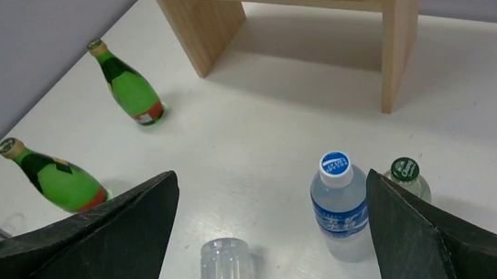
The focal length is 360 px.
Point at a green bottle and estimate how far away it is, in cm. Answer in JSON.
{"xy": [65, 183], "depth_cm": 54.2}
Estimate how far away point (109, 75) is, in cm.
61.2
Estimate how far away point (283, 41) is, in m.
0.763
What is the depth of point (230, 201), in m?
0.571
